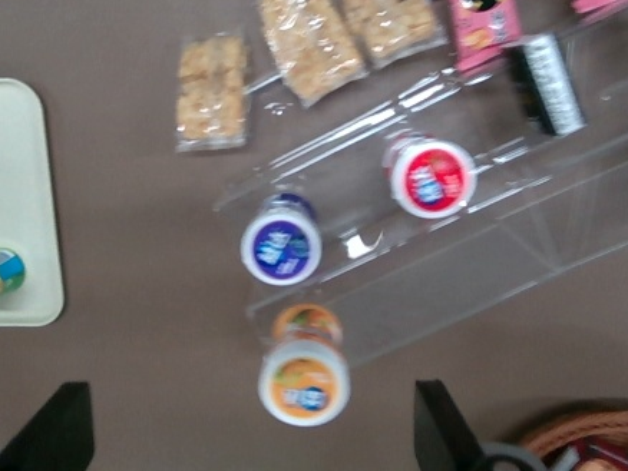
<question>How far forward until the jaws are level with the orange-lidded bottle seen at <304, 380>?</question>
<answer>18.9 cm</answer>
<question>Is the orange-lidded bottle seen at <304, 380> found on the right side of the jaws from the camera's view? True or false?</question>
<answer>true</answer>
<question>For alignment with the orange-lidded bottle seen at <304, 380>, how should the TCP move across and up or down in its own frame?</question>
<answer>right: 1.6 cm, down: 8.9 cm</answer>
